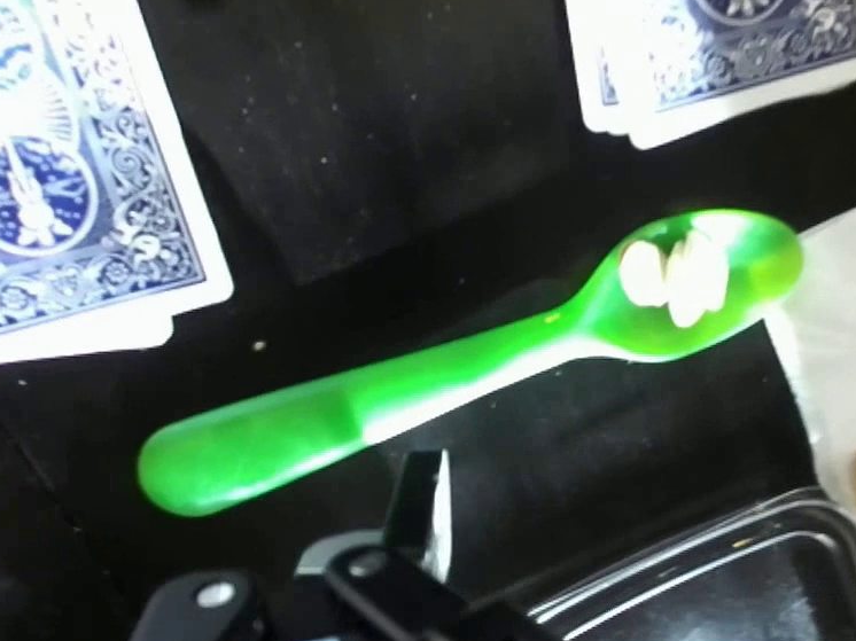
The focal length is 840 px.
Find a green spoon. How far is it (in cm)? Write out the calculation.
Pixel: (220, 456)
Edge pixels: (158, 504), (796, 236)
Span in pixels = √((796 - 158)² + (504 - 236)²) = 692 px
True span ≈ 15.9 cm
Depth = focal length × true span / span in pixels = 840 × 15.9 / 692 = 19.3 cm
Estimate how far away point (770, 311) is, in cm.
21.1
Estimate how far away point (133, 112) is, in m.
0.17
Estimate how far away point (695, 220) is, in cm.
19.8
